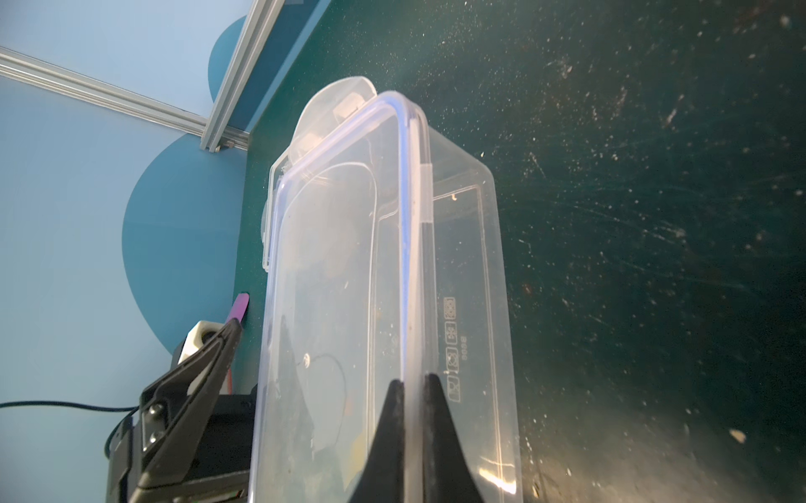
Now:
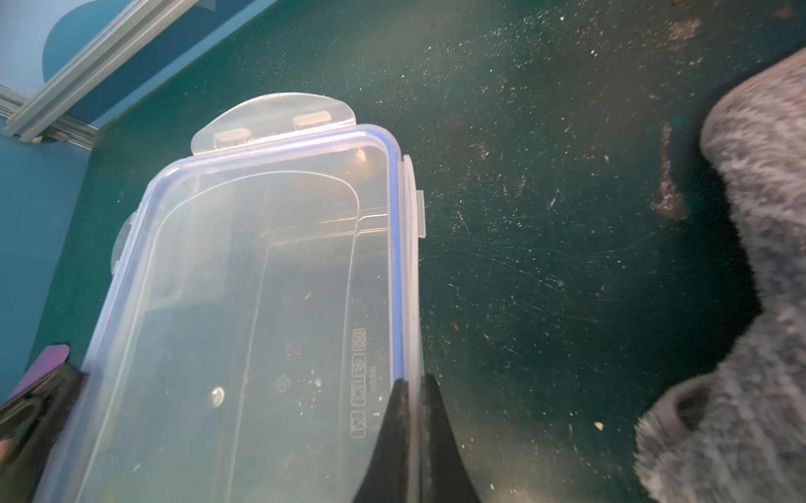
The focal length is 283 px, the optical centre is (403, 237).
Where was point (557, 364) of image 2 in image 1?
[668, 343]
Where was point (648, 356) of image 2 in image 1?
out of view
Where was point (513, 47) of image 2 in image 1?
out of view
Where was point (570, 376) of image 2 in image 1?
[689, 361]
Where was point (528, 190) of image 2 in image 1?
[631, 106]
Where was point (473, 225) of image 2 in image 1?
[550, 166]
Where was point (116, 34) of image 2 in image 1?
[242, 52]
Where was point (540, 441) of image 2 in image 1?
[637, 436]
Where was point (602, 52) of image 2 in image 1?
out of view
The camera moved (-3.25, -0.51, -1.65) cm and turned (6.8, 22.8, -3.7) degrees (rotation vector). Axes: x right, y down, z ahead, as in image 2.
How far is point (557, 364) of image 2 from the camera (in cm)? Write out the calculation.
In image 1: (668, 343)
Lens distortion: small, but non-square pixels can throw off triangulation
Depth by eye ≈ 15.4 cm
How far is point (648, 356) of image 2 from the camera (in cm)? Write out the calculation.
In image 1: out of view, so can't triangulate
Depth by eye ≈ 13.9 cm
